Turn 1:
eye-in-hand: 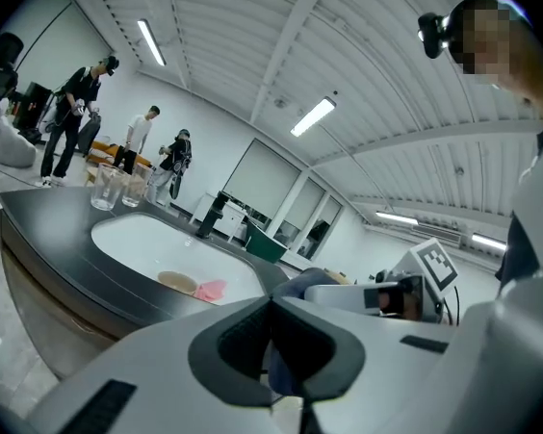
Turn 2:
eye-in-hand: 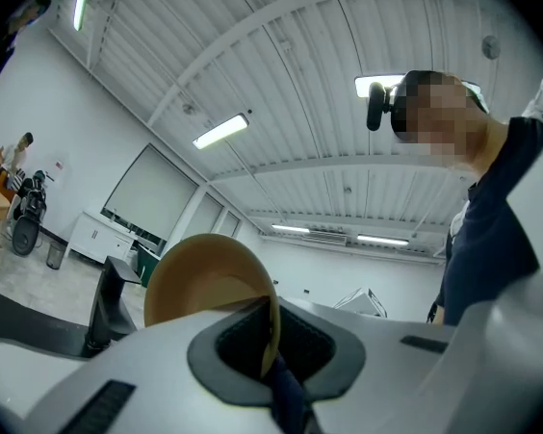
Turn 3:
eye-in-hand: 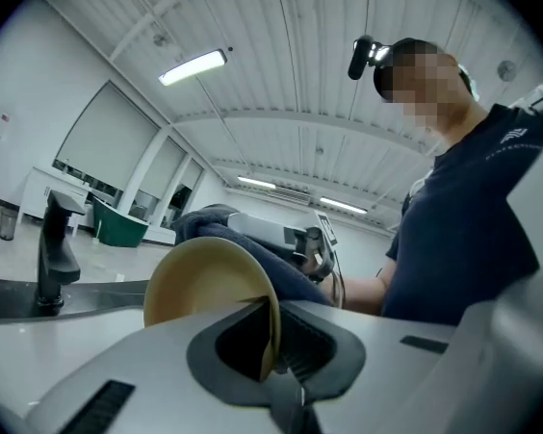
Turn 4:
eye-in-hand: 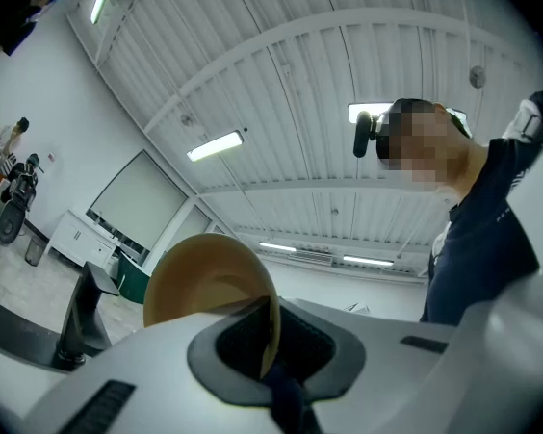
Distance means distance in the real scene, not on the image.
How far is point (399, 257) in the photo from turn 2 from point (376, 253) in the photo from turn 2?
Just about 0.64 m.

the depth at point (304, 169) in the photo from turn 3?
It's 3.25 m away.

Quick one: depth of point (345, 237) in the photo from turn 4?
Roughly 3.16 m from the viewpoint.

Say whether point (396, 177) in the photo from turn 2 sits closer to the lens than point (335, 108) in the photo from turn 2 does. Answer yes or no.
no

